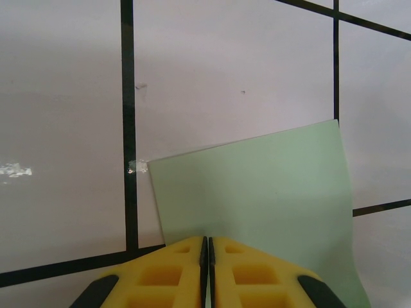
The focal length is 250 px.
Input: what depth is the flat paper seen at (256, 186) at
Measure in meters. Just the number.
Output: 0.11
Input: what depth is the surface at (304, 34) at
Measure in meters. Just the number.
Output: 0.12
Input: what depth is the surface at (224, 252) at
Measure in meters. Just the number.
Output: 0.08
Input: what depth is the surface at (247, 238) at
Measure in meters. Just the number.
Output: 0.10
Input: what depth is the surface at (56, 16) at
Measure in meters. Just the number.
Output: 0.07
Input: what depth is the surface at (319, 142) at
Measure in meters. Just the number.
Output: 0.12
